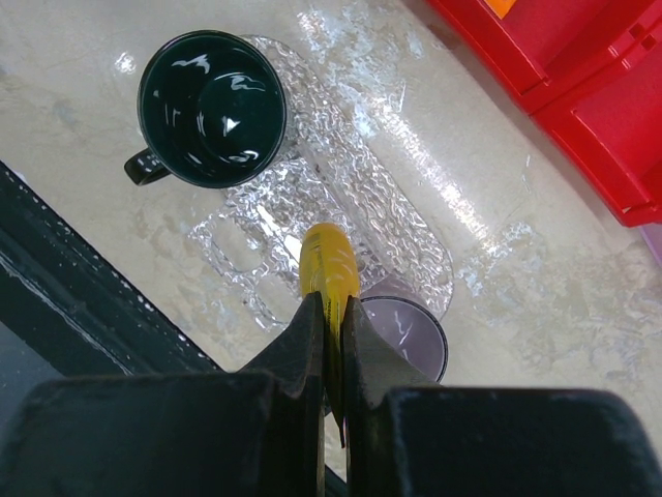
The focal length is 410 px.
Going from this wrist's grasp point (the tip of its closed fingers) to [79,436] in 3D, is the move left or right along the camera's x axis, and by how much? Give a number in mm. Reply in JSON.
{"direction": "left", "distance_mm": 19}

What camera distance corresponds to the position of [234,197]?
33.5 cm

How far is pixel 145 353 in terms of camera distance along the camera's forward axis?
37.2 cm

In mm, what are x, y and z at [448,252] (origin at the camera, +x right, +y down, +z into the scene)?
(94, -2, 349)

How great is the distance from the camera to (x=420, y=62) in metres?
0.31

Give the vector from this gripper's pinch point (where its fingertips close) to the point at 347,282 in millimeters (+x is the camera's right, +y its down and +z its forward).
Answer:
(5, -7, 14)

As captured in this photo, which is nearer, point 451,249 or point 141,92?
point 141,92

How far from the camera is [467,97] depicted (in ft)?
1.04

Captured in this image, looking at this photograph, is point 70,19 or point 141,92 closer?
point 141,92

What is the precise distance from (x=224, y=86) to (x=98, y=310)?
226mm

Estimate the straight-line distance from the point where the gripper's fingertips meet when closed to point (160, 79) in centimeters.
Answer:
18.9

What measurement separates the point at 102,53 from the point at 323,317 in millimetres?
316

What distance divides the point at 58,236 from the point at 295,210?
8.15 inches

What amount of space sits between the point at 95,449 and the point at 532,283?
375mm

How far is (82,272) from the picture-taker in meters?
0.35

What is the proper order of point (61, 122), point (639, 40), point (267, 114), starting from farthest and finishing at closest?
point (61, 122) → point (267, 114) → point (639, 40)

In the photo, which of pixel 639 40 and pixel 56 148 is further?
pixel 56 148

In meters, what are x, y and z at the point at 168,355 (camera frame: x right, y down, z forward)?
(-0.158, 0.093, 0.373)

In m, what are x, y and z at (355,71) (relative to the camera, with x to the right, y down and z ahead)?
(0.012, -0.141, 0.314)

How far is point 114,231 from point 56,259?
0.06 meters

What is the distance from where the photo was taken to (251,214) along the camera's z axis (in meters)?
0.34

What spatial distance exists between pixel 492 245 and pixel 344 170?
0.464 ft

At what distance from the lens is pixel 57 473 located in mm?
30

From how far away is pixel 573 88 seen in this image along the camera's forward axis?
261mm

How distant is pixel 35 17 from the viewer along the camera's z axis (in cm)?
30.6

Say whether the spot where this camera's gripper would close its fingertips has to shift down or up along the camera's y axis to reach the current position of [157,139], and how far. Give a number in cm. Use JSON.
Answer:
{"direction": "up", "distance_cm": 8.8}

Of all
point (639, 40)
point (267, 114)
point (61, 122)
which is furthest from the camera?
point (61, 122)
